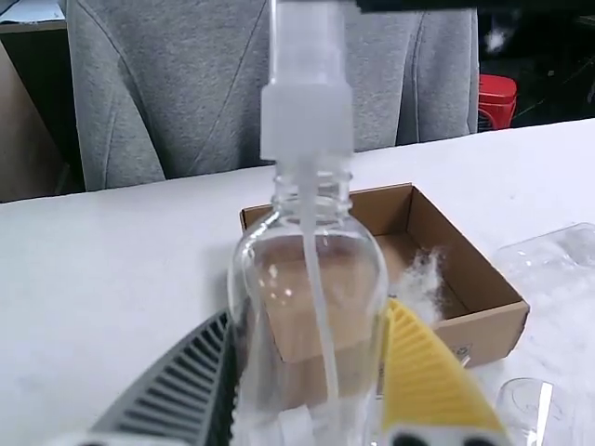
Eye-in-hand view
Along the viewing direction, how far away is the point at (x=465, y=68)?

Estimated at 54 cm.

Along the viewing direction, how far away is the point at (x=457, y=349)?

Estimated at 26 cm.

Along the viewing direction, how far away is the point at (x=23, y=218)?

Estimated at 46 cm.

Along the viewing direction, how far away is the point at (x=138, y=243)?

Estimated at 41 cm.

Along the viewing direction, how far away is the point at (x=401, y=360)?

Estimated at 10 cm.

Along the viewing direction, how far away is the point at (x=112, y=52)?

Estimated at 44 cm.

